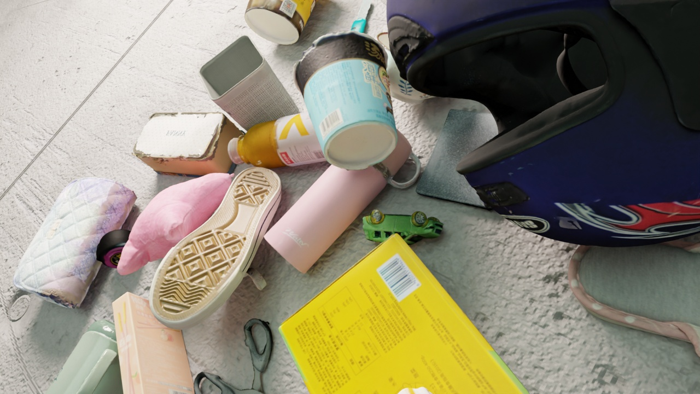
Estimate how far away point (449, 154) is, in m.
0.57
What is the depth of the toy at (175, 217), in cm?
66.6
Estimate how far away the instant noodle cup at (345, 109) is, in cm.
54.8
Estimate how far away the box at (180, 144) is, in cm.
77.0
